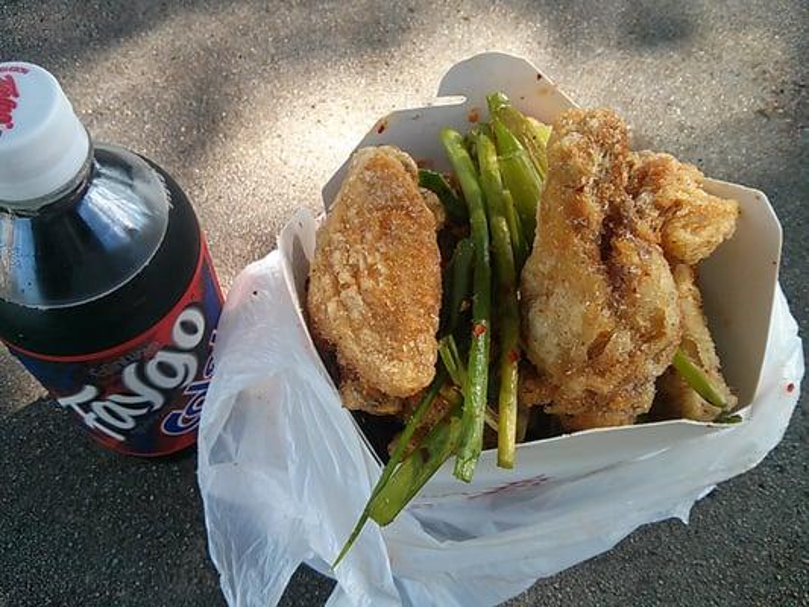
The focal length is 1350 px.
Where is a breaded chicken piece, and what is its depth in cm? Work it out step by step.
Location: (597, 279)
Edges: (585, 113), (606, 422)
Apparent size = √((606 - 585)² + (422 - 113)²) = 310 px
Physical size ≈ 9.0 cm
Depth = focal length · physical size / apparent size = 1350 · 9.0 / 310 = 39.2 cm
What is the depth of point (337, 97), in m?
0.608
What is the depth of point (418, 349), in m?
0.389
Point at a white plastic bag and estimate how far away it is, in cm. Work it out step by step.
Location: (436, 540)
Edges: (199, 459), (750, 468)
Apparent size = √((750 - 199)² + (468 - 459)²) = 551 px
Physical size ≈ 18.7 cm
Depth = focal length · physical size / apparent size = 1350 · 18.7 / 551 = 45.8 cm
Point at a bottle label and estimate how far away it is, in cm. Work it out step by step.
Location: (143, 375)
Edges: (79, 421), (220, 310)
Apparent size = √((220 - 79)² + (421 - 310)²) = 179 px
Physical size ≈ 5.9 cm
Depth = focal length · physical size / apparent size = 1350 · 5.9 / 179 = 44.5 cm
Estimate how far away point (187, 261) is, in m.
0.429
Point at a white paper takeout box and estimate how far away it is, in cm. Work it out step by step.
Location: (721, 276)
Edges: (384, 117), (744, 408)
Apparent size = √((744 - 384)² + (408 - 117)²) = 463 px
Physical size ≈ 14.9 cm
Depth = focal length · physical size / apparent size = 1350 · 14.9 / 463 = 43.4 cm
